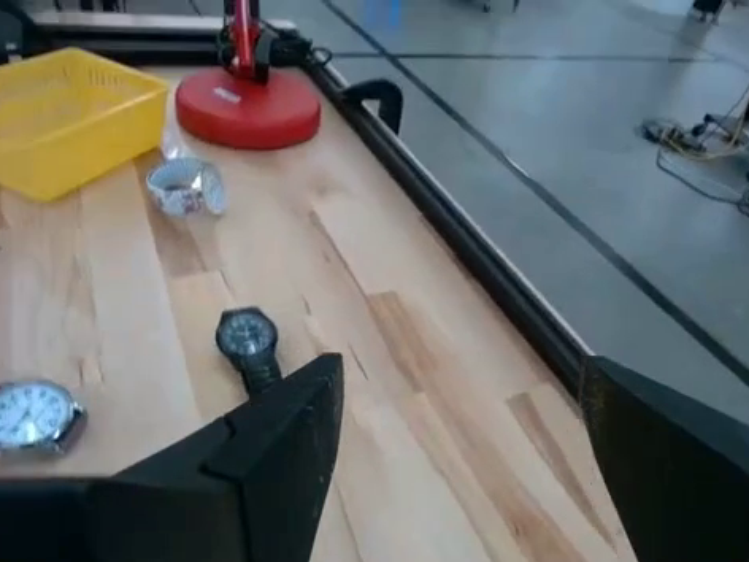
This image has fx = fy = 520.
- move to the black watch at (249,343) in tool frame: left by 112 millimeters, down by 88 millimeters, forward by 189 millimeters
